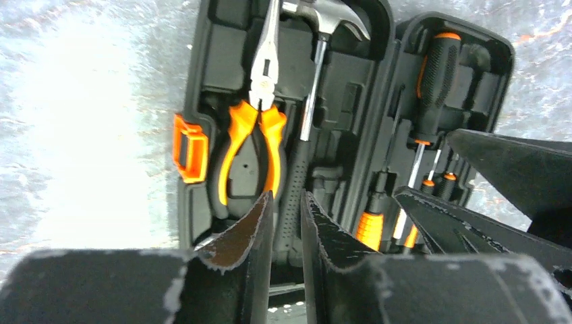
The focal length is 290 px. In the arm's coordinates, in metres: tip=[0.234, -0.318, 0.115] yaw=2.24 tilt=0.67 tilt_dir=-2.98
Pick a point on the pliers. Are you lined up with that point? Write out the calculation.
Pliers: pixel (261, 107)
Going straight down, the gripper lands at: (247, 155)
Gap right in the image: about 0.009 m
Gap up in the image: about 0.037 m
Image right, in the arm's axes = (cos(yaw), sin(yaw)) = (cos(2.24), sin(2.24)) = (-0.620, 0.784)
Image up, in the arm's axes = (-sin(yaw), cos(yaw)) = (-0.784, -0.620)
Move = gap right * image right + gap up * image up = 0.009 * (-0.620, 0.784) + 0.037 * (-0.784, -0.620) = (-0.035, -0.016) m
Target = tip + move = (0.234, -0.318) + (-0.035, -0.016) = (0.199, -0.334) m
Distance to move = sqrt((-0.035)^2 + (-0.016)^2) = 0.038 m
Lined up (within 0.02 m)? 0.038 >= 0.02, so no
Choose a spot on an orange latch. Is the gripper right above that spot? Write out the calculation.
Orange latch: pixel (189, 138)
Going straight down, the gripper lands at: (247, 155)
Gap right in the image: about -0.041 m
Gap up in the image: about 0.022 m
Image right, in the arm's axes = (cos(yaw), sin(yaw)) = (cos(2.24), sin(2.24)) = (-0.620, 0.784)
Image up, in the arm's axes = (-sin(yaw), cos(yaw)) = (-0.784, -0.620)
Move = gap right * image right + gap up * image up = -0.041 * (-0.620, 0.784) + 0.022 * (-0.784, -0.620) = (0.008, -0.046) m
Target = tip + move = (0.234, -0.318) + (0.008, -0.046) = (0.242, -0.364) m
Distance to move = sqrt(0.008^2 + (-0.046)^2) = 0.047 m
Lined up (within 0.02 m)? 0.047 >= 0.02, so no
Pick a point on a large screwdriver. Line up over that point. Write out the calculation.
Large screwdriver: pixel (438, 73)
Going straight down, the gripper lands at: (247, 155)
Gap right in the image: about 0.168 m
Gap up in the image: about 0.059 m
Image right, in the arm's axes = (cos(yaw), sin(yaw)) = (cos(2.24), sin(2.24)) = (-0.620, 0.784)
Image up, in the arm's axes = (-sin(yaw), cos(yaw)) = (-0.784, -0.620)
Move = gap right * image right + gap up * image up = 0.168 * (-0.620, 0.784) + 0.059 * (-0.784, -0.620) = (-0.150, 0.095) m
Target = tip + move = (0.234, -0.318) + (-0.150, 0.095) = (0.084, -0.223) m
Distance to move = sqrt((-0.150)^2 + 0.095^2) = 0.178 m
Lined up to begin with (within 0.02 m)? 0.178 >= 0.02, so no
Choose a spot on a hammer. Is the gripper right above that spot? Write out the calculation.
Hammer: pixel (328, 13)
Going straight down, the gripper lands at: (247, 155)
Gap right in the image: about 0.062 m
Gap up in the image: about 0.101 m
Image right, in the arm's axes = (cos(yaw), sin(yaw)) = (cos(2.24), sin(2.24)) = (-0.620, 0.784)
Image up, in the arm's axes = (-sin(yaw), cos(yaw)) = (-0.784, -0.620)
Move = gap right * image right + gap up * image up = 0.062 * (-0.620, 0.784) + 0.101 * (-0.784, -0.620) = (-0.118, -0.014) m
Target = tip + move = (0.234, -0.318) + (-0.118, -0.014) = (0.116, -0.332) m
Distance to move = sqrt((-0.118)^2 + (-0.014)^2) = 0.119 m
Lined up (within 0.02 m)? 0.119 >= 0.02, so no
